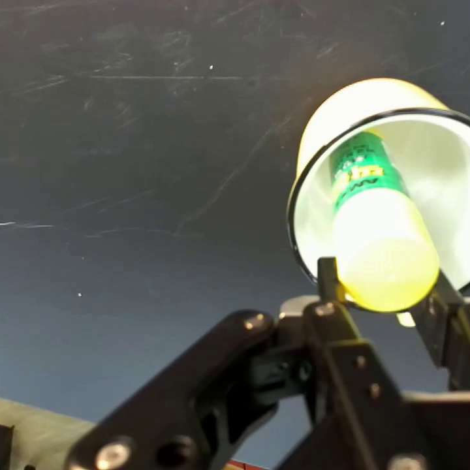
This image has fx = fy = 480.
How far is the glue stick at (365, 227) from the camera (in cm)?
16.0
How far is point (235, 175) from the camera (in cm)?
28.7
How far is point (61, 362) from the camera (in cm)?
36.4
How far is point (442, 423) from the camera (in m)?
0.090
